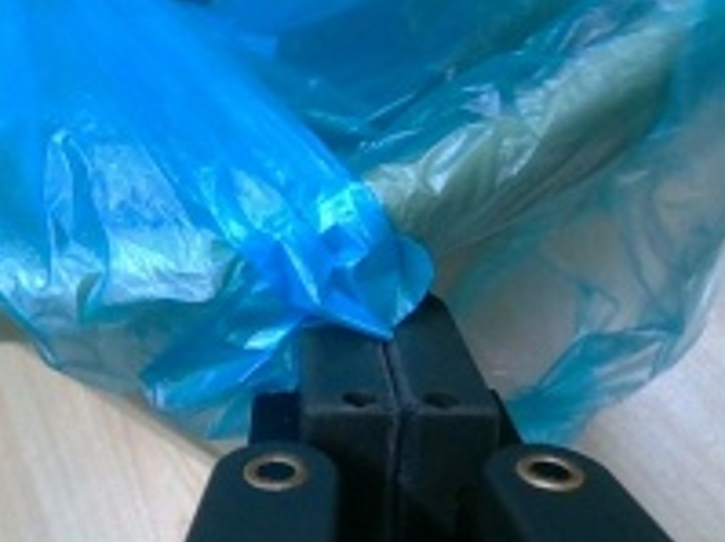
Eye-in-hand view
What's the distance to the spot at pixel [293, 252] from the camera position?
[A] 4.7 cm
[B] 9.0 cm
[B] 9.0 cm
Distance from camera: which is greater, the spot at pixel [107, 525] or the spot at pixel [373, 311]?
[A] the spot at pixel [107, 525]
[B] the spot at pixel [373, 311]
[A] the spot at pixel [107, 525]
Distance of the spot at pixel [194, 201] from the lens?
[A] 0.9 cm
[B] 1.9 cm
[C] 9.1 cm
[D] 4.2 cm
[C] 9.1 cm
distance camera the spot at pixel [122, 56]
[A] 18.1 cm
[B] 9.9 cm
[B] 9.9 cm
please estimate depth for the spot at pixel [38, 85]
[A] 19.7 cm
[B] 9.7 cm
[B] 9.7 cm
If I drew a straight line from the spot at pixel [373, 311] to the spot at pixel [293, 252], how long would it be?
1.3 cm.
